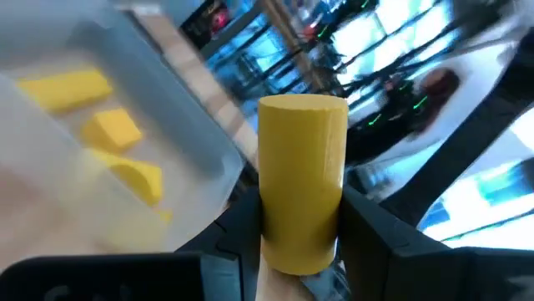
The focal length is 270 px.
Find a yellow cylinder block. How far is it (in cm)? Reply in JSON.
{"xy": [303, 119], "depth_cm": 7.7}
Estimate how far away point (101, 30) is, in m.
0.23
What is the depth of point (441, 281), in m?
0.04
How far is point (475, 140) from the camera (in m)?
0.30
